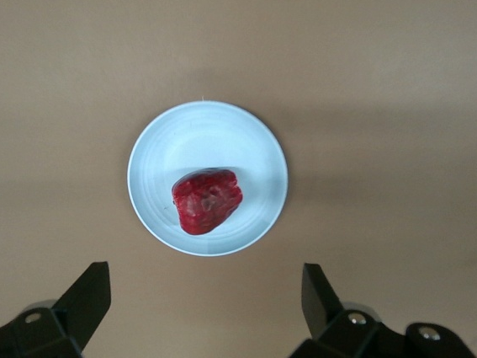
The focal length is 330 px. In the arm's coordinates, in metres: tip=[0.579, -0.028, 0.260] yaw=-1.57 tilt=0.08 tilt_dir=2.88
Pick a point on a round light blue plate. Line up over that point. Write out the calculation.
Round light blue plate: at (198, 135)
Going straight down, the gripper lands at: (221, 182)
Offset right in the image ≈ -0.030 m
Offset up in the image ≈ 0.052 m
Image right, in the arm's axes = (cos(yaw), sin(yaw)) = (cos(-1.57), sin(-1.57)) = (0.001, -1.000)
Image up, in the arm's axes = (-sin(yaw), cos(yaw)) = (1.000, 0.001)
Move = offset right · image right + offset up · image up = -0.030 · (0.001, -1.000) + 0.052 · (1.000, 0.001) = (0.052, 0.030) m
Target = tip + move = (0.579, -0.028) + (0.052, 0.030) = (0.631, 0.002) m
Distance to move = √(0.052² + 0.030²) = 0.060 m
Already lined up (within 0.02 m)? 0.060 ≥ 0.02, so no
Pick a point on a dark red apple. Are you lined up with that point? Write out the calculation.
Dark red apple: at (208, 194)
Going straight down, the gripper lands at: (221, 182)
Offset right in the image ≈ -0.015 m
Offset up in the image ≈ -0.010 m
Image right, in the arm's axes = (cos(yaw), sin(yaw)) = (cos(-1.57), sin(-1.57)) = (0.001, -1.000)
Image up, in the arm's axes = (-sin(yaw), cos(yaw)) = (1.000, 0.001)
Move = offset right · image right + offset up · image up = -0.015 · (0.001, -1.000) + (-0.010) · (1.000, 0.001) = (-0.010, 0.015) m
Target = tip + move = (0.579, -0.028) + (-0.010, 0.015) = (0.569, -0.013) m
Distance to move = √((-0.010)² + 0.015²) = 0.018 m
Lined up (within 0.02 m)? 0.018 < 0.02, so yes
